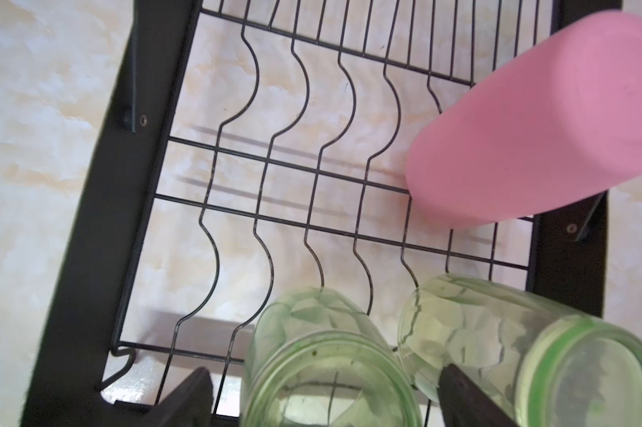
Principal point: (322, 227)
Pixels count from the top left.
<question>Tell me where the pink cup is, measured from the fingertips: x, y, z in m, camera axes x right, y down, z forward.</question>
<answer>(0.091, -0.089, -0.002)</answer>
